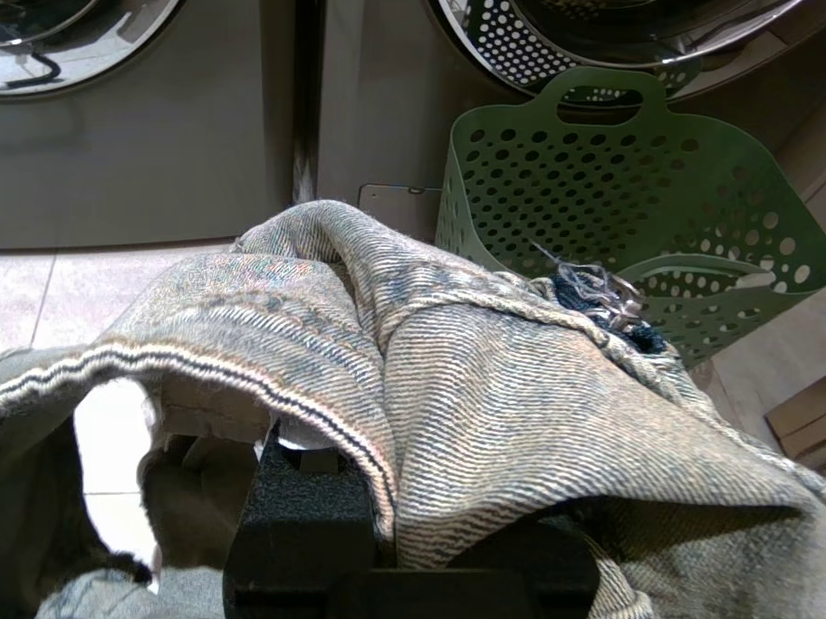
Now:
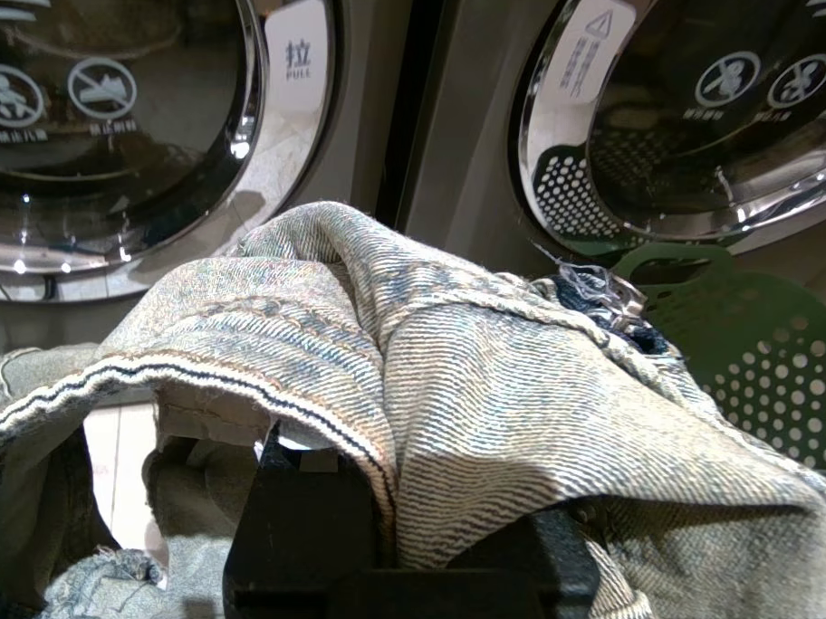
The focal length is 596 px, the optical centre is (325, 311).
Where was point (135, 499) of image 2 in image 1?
[58, 337]
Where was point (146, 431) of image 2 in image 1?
[78, 278]
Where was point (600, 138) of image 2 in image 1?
out of view
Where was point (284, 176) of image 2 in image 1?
out of view
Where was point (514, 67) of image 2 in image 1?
out of view
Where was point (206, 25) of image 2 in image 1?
out of view
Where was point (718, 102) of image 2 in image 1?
out of view
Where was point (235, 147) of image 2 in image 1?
out of view
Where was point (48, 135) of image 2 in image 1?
out of view
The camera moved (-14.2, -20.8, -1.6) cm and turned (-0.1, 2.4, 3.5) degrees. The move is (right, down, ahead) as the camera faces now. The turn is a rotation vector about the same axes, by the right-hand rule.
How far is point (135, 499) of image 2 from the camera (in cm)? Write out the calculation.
Same point in image 1: (58, 337)
Lens distortion: small
With the camera's turn undone = (58, 337) rotated by (0.1, -2.4, -3.5) degrees = (30, 354)
Disparity in y = 354 - 499 = -145 px
Pixels from centre = 354 - 311 = 43 px
Depth = (focal length * move down - pixels from centre * move ahead) / disparity = (596 * (-20.8) - 43 * (-1.6)) / (-145) = (-12396.8 - (-68.8)) / (-145) = -12328 / (-145) = 85.0 cm
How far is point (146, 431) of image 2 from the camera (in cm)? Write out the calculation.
Same point in image 1: (78, 278)
Lens distortion: small
With the camera's turn undone = (78, 278) rotated by (0.1, -2.4, -3.5) degrees = (47, 293)
Disparity in y = 293 - 431 = -138 px
Pixels from centre = 293 - 311 = -18 px
Depth = (focal length * move down - pixels from centre * move ahead) / disparity = (596 * (-20.8) - (-18) * (-1.6)) / (-138) = (-12396.8 - 28.8) / (-138) = -12425.6 / (-138) = 90.0 cm
